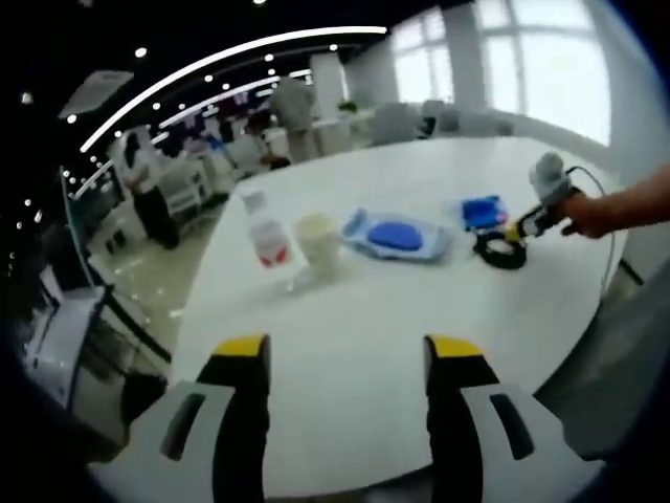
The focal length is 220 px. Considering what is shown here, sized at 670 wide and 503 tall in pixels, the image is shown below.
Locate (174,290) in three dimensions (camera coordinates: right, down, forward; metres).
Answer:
(-1.602, 0.418, 1.636)

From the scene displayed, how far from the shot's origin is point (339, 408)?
199mm

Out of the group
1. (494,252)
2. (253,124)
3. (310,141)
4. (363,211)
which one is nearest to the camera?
(494,252)

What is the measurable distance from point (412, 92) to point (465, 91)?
1385mm

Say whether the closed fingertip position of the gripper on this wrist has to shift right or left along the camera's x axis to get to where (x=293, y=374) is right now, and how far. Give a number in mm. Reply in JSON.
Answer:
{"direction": "left", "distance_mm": 59}

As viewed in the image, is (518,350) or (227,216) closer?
(518,350)

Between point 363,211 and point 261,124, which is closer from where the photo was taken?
point 363,211

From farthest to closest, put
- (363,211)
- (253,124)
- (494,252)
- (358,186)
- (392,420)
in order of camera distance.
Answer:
(253,124), (358,186), (363,211), (494,252), (392,420)

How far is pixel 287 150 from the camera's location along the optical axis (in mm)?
2980

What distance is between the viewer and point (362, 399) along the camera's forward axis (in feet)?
0.669

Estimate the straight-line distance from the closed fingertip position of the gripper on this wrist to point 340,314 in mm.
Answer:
190

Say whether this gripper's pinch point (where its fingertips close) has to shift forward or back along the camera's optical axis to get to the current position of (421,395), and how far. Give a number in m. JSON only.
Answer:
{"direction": "forward", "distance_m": 0.070}

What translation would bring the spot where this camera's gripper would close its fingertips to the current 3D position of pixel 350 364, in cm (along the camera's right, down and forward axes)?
(1.1, 9.2, 12.0)

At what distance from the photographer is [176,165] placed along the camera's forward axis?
200.1cm

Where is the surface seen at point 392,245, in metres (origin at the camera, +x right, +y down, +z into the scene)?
(0.090, -0.002, 0.403)

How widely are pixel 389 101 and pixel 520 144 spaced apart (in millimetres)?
3906

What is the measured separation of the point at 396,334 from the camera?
267 millimetres

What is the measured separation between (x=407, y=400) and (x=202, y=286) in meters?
0.437

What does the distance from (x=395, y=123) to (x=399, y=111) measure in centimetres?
16.2

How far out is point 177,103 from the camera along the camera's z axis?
3433 mm

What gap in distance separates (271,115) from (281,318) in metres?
2.898

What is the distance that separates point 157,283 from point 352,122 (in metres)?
3.355

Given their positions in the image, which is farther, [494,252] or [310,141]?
[310,141]

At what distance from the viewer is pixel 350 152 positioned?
1.086 meters

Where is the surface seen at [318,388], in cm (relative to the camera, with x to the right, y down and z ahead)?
(-2.8, 16.6, 22.2)

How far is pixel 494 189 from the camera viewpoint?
55.2 centimetres

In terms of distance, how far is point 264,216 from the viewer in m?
0.294
